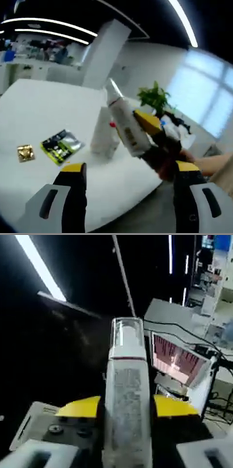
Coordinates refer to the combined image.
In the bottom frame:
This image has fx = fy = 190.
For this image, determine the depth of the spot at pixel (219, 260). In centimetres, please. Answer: It's about 233.8 centimetres away.
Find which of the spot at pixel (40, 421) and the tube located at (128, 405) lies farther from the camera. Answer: That would be the spot at pixel (40, 421).
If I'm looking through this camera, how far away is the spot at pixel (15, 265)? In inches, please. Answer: About 65.3 inches from the camera.
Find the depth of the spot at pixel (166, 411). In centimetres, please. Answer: Depth: 9.6 centimetres.
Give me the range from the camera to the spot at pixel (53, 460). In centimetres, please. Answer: About 5.8 centimetres from the camera.
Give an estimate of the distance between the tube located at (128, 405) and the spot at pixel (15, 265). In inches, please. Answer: Approximately 83.5 inches.
